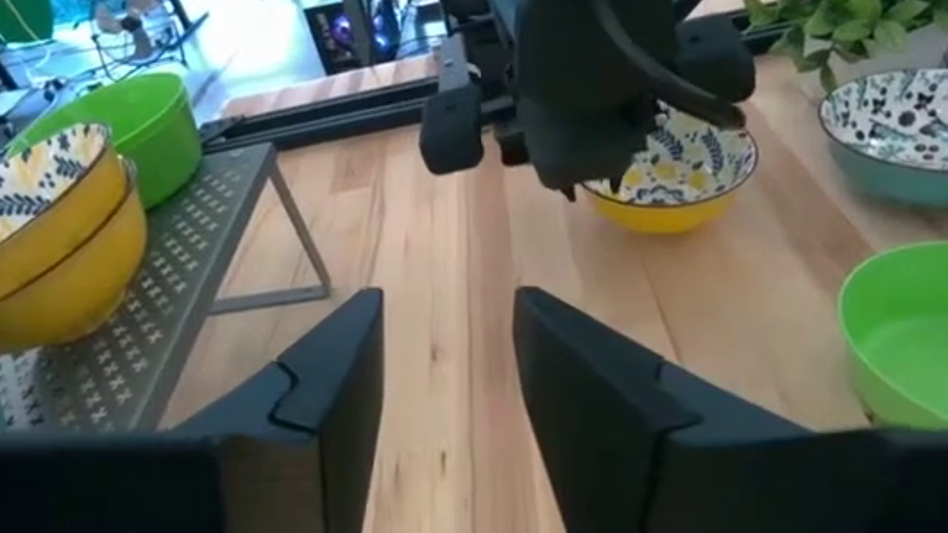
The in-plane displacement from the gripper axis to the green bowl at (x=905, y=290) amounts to 0.26 metres right and 0.08 metres down.
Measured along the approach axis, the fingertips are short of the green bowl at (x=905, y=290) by 0.18 metres.
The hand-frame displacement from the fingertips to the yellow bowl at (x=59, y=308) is 0.15 metres left, 0.06 metres down and 0.12 metres forward.
